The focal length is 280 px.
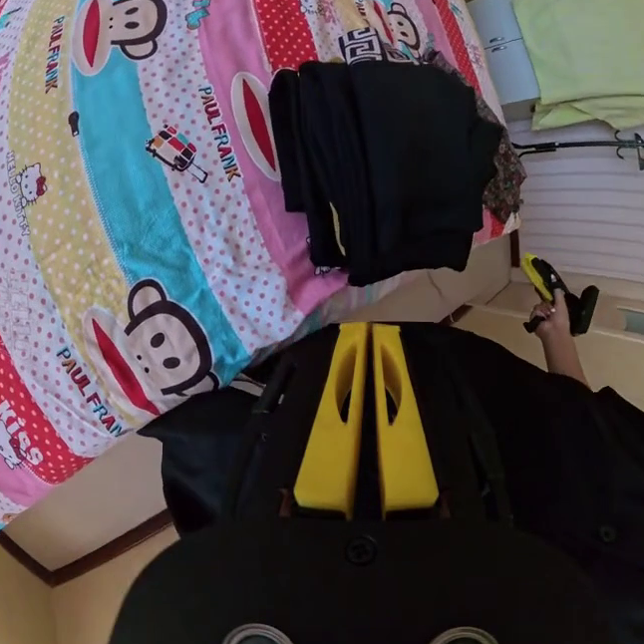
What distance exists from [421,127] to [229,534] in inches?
17.26

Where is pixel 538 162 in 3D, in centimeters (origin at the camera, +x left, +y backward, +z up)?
(-155.4, -147.4, 123.9)

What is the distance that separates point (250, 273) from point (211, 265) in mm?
62

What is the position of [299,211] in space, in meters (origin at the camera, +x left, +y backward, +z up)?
(0.043, -0.461, 0.187)

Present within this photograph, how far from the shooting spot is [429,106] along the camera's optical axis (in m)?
0.308

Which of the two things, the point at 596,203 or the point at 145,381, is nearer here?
the point at 145,381

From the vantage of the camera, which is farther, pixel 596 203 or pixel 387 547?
pixel 596 203

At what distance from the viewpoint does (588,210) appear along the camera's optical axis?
1.357 metres

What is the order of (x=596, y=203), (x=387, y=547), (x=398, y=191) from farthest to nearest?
(x=596, y=203) > (x=398, y=191) > (x=387, y=547)

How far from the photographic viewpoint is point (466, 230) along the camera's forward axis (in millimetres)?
420

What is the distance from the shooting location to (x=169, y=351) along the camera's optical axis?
0.392 meters

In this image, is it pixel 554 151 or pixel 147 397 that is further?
pixel 554 151

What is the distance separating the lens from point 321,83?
0.294 m

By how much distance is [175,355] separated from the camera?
0.396 meters

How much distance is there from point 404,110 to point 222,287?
0.364 meters

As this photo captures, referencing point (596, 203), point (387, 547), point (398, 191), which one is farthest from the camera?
point (596, 203)

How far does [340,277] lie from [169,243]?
0.281 m

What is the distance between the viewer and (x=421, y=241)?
0.406 m

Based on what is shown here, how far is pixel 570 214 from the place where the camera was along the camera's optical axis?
150.3cm

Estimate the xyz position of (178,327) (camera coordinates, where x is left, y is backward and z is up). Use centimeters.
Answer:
(21.6, -39.8, -0.7)

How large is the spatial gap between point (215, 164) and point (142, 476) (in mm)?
1234

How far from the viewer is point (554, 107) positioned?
3.291 ft

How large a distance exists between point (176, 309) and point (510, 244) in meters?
2.588
